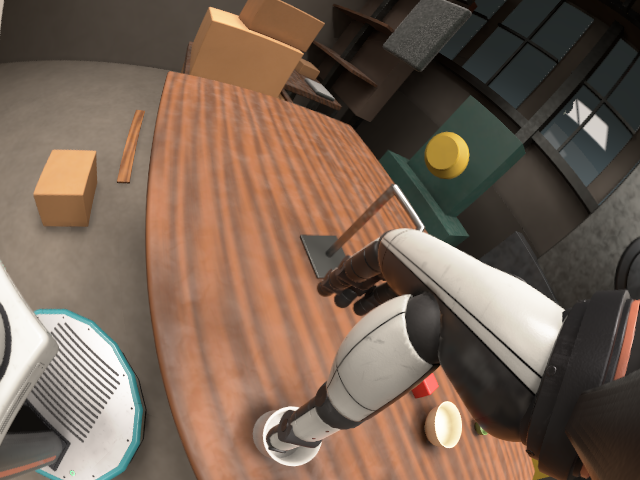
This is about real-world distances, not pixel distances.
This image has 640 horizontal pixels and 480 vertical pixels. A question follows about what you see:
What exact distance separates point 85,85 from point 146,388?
2736 mm

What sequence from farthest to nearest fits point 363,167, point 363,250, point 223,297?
point 363,167 > point 223,297 > point 363,250

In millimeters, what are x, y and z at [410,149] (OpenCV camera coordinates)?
(1216, -1216, 3164)

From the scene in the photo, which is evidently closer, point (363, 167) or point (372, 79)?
point (363, 167)

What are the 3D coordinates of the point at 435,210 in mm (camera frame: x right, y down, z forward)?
(863, -220, 1781)

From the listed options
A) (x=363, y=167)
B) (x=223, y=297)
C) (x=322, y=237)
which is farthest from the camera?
(x=363, y=167)

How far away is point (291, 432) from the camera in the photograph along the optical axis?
12.7 centimetres

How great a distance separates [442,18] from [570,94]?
1.580 m

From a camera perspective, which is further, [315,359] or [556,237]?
[556,237]

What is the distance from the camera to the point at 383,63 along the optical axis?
90.86 inches

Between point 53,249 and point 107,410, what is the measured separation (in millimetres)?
887

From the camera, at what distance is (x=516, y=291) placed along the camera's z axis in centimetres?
7.0

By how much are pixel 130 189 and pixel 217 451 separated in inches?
62.15

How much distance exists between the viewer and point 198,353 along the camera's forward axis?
1.031 ft

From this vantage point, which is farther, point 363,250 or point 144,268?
point 144,268

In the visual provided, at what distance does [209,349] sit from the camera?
0.327 meters

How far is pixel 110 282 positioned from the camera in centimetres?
93.5

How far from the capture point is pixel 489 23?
2041mm

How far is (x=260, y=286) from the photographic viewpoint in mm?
444

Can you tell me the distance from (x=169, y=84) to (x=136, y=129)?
4.276 feet

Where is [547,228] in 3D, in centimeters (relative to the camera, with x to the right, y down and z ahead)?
(236.9, -12.0, 193.7)

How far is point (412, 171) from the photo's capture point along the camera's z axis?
2.069m

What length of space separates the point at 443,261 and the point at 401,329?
0.035 meters
